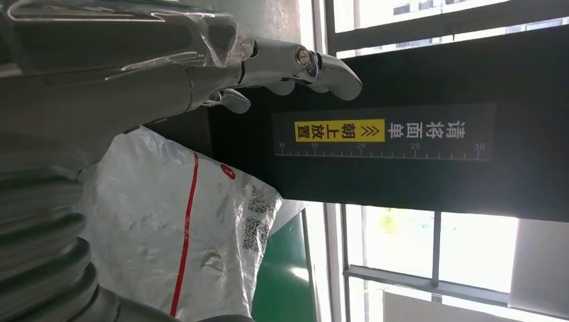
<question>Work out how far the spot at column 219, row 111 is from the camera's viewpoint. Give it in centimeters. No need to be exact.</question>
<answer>36 cm</answer>
